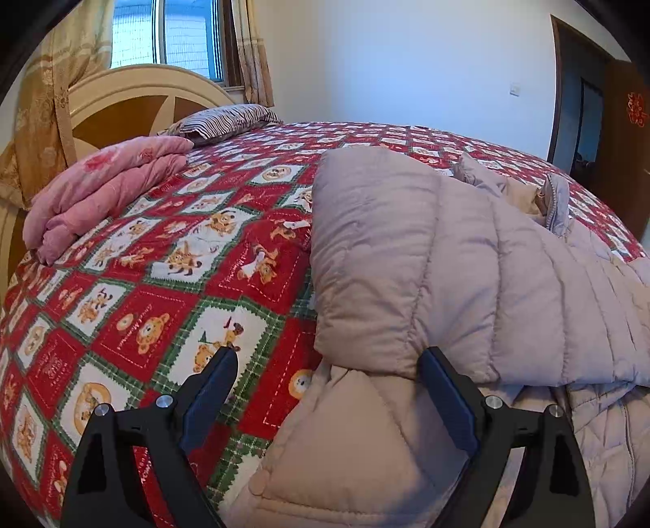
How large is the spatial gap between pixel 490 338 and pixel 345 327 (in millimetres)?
73

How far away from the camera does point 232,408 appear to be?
0.426 ft

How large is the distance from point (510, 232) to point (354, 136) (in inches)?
29.60

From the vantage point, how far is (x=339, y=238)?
0.142 meters

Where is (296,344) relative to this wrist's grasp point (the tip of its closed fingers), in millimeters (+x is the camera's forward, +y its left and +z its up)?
(39, 21, -11)

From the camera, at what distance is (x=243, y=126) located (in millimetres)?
1041

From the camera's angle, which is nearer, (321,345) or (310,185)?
(321,345)

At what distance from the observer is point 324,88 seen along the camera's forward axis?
163.3cm

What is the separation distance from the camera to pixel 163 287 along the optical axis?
0.209 m

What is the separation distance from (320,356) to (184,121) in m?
1.212

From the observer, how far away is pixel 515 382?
89 millimetres

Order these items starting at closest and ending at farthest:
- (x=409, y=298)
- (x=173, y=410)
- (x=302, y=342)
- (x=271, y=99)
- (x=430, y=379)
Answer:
(x=173, y=410) < (x=430, y=379) < (x=409, y=298) < (x=302, y=342) < (x=271, y=99)

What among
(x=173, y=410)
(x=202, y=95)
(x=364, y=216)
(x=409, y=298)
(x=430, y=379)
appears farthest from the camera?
(x=202, y=95)

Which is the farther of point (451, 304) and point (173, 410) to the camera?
point (451, 304)

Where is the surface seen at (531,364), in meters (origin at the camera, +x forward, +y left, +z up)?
(0.085, -0.099, -0.041)

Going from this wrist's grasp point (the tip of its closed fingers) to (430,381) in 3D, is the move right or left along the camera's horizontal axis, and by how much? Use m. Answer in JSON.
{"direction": "right", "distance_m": 0.044}

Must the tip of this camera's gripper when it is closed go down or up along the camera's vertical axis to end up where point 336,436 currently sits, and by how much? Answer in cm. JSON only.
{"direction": "down", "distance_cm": 3.0}

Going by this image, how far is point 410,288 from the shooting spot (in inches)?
4.65

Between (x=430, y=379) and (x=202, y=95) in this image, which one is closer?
(x=430, y=379)

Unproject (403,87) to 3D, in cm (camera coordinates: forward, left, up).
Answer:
(147.8, -60.0, 152.6)

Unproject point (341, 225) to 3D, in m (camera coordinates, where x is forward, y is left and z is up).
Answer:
(0.146, -0.008, 0.032)

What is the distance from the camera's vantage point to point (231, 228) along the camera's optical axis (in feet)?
0.940

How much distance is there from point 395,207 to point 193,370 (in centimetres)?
17.0

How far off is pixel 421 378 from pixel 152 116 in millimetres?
1382

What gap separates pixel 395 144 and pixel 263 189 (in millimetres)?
452

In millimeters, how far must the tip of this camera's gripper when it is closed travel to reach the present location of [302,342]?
45

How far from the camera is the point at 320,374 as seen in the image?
0.130 m
